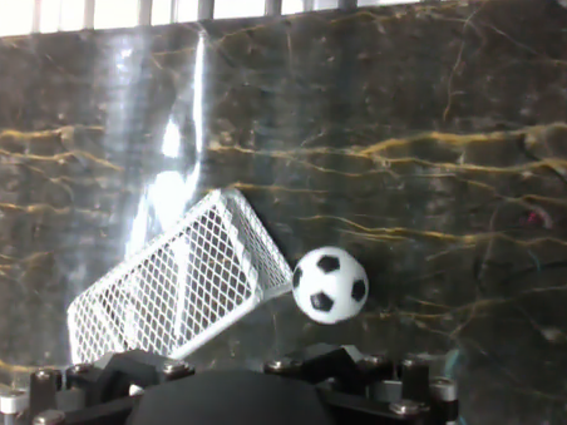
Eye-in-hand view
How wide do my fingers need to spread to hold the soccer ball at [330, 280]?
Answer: about 3.5 centimetres
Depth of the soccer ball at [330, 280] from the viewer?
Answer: about 25.6 centimetres
